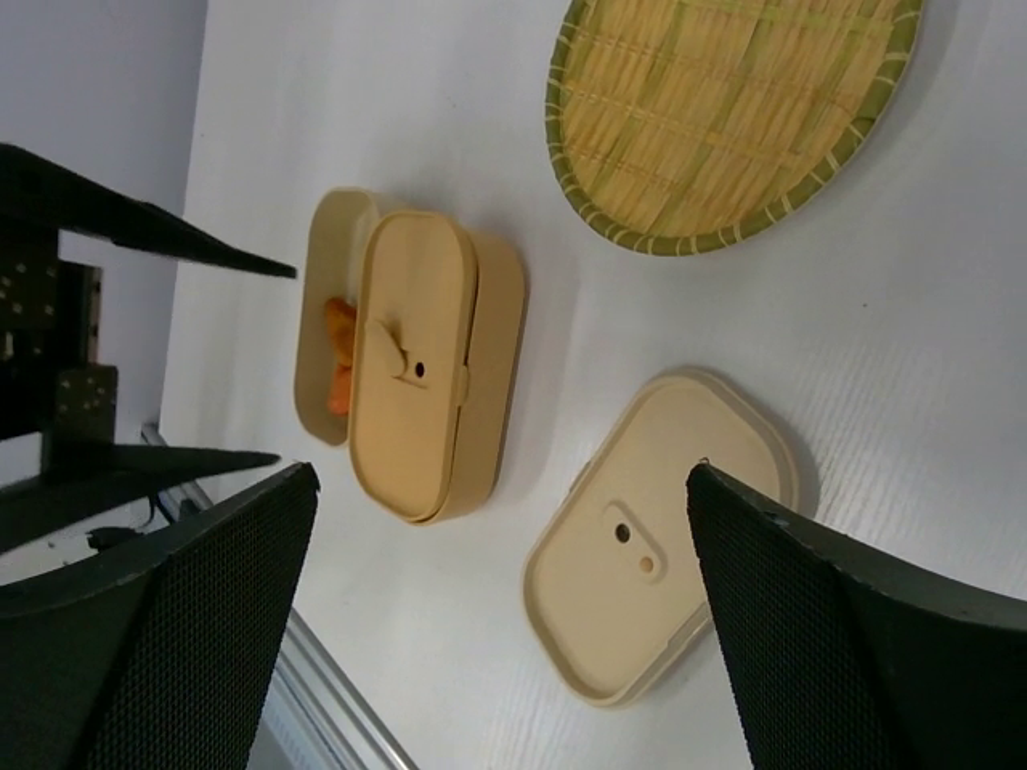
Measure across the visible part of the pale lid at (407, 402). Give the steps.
Actual size ~ 18.7 cm
Edges: (398, 514), (424, 214)
Size in pixels = sqrt((424 - 398)**2 + (514 - 214)**2) = 301 px
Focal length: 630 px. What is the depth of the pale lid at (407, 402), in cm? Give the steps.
Distance = focal length * actual size / size in pixels = 630 * 18.7 / 301 = 39.1 cm
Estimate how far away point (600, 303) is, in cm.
34.6
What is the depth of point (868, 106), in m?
0.233
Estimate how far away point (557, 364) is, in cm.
36.9
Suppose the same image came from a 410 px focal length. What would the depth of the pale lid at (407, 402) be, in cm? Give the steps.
Distance = focal length * actual size / size in pixels = 410 * 18.7 / 301 = 25.5 cm
